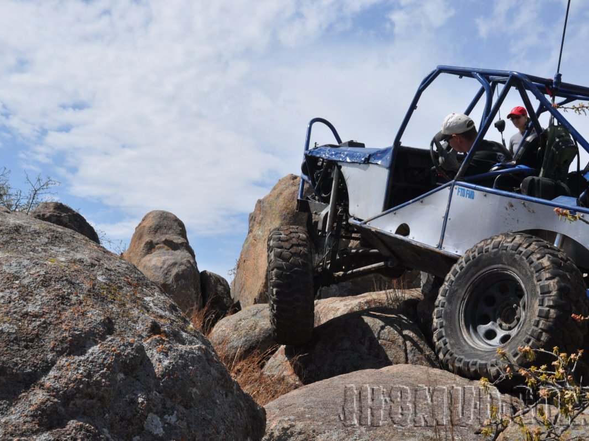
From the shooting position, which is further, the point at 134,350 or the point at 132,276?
the point at 132,276

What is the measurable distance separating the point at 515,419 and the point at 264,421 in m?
1.13

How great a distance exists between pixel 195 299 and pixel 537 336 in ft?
25.3

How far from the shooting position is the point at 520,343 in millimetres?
4133

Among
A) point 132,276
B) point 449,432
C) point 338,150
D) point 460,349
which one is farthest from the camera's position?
point 338,150

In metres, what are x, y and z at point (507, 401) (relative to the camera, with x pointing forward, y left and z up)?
(3.96, -1.25, -1.06)

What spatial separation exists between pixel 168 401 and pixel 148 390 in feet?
0.27

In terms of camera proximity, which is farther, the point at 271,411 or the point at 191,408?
the point at 271,411

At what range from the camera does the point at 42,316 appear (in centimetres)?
222

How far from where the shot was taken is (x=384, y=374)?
4342 mm

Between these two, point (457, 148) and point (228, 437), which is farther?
point (457, 148)

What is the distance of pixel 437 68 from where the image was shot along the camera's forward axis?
19.8 ft

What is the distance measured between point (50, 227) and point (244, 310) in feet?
16.6

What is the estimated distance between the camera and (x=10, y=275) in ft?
7.77

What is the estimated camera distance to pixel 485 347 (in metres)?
4.49

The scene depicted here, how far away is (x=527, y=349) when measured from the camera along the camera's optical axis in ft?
10.2

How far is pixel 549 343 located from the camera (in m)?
4.02

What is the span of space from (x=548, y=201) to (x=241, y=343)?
11.5 feet

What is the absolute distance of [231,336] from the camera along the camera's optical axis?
708 centimetres

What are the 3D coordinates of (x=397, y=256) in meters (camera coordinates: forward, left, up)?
(6.55, -0.99, -0.35)

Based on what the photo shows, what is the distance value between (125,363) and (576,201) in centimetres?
363

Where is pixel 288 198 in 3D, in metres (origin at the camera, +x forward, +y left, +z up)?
(10.87, 0.09, 0.35)

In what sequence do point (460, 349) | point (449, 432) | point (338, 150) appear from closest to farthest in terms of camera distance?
point (449, 432), point (460, 349), point (338, 150)
